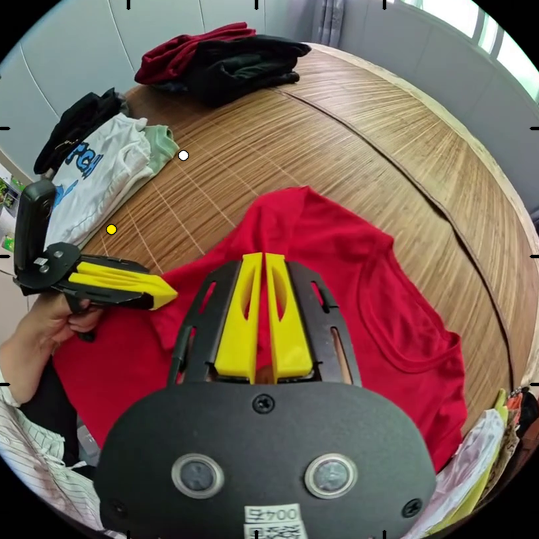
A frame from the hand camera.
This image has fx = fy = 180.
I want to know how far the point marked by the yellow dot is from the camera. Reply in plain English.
From where the picture was taken, the point marked by the yellow dot is about 24.2 cm away.
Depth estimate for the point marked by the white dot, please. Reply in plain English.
As far as I can tell, the point marked by the white dot is 28.0 cm from the camera.
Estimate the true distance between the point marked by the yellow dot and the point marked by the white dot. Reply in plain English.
From the point marked by the yellow dot to the point marked by the white dot it is 18.5 cm.
